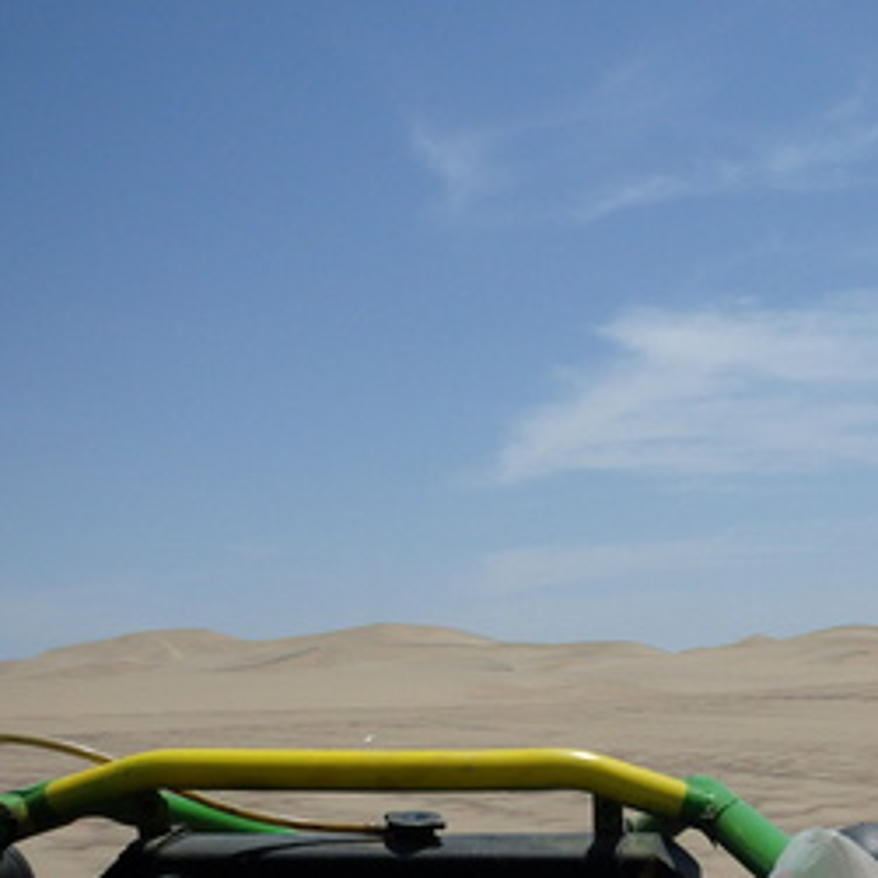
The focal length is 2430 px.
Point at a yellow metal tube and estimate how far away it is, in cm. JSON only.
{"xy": [362, 778], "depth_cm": 257.2}
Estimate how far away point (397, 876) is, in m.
2.729
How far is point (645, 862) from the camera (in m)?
2.656
